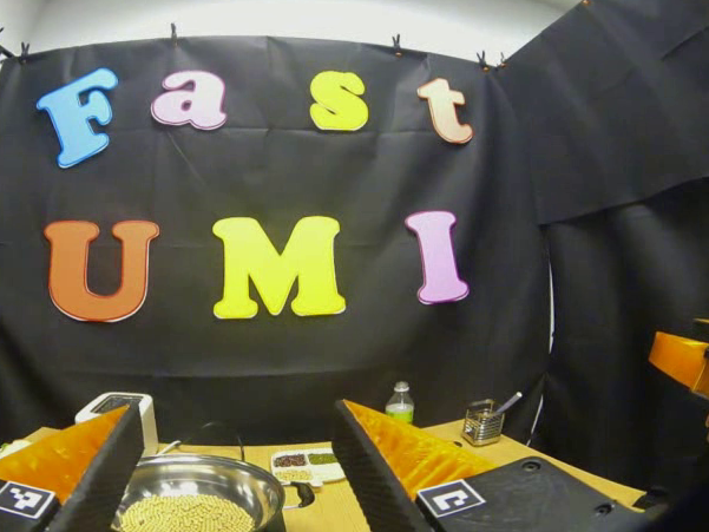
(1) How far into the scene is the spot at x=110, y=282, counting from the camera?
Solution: 78.6 centimetres.
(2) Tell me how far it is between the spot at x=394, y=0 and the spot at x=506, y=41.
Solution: 62.0 centimetres.
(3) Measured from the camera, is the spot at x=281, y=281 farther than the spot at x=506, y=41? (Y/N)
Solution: N.
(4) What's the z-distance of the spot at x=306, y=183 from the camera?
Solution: 100.6 centimetres.
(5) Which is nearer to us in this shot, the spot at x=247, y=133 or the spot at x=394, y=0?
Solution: The spot at x=247, y=133.
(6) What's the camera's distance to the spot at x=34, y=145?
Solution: 71.1 centimetres.
